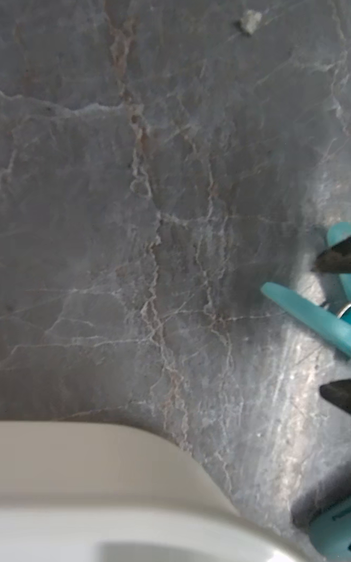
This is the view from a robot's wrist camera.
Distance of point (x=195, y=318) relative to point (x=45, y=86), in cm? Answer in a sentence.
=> Taking depth into account, point (x=45, y=86) and point (x=195, y=318) are 8.1 cm apart.
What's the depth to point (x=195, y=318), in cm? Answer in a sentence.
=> The camera's distance to point (x=195, y=318) comes out to 12.1 cm.
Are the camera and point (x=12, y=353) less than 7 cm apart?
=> Nope
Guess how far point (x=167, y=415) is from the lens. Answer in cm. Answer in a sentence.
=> The distance from the camera to point (x=167, y=415) is 12.0 cm.
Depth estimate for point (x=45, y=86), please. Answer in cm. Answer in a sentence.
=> Relative to the camera, point (x=45, y=86) sits at a depth of 11.3 cm.
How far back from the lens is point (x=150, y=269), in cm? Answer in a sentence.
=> From where the picture was taken, point (x=150, y=269) is about 11.9 cm away.
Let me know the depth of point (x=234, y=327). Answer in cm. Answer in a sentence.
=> Seen from the camera, point (x=234, y=327) lies at a depth of 12.4 cm.
